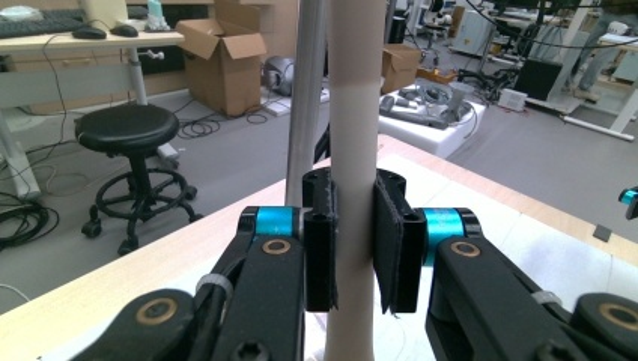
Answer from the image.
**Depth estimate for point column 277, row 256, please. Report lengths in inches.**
about 2.5 in

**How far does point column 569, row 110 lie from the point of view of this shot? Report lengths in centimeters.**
about 306.4 cm

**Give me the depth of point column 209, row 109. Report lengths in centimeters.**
about 235.0 cm

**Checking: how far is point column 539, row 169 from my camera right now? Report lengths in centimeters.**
about 214.1 cm

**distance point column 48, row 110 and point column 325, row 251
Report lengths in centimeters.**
about 259.6 cm

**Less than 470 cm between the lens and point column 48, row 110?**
yes

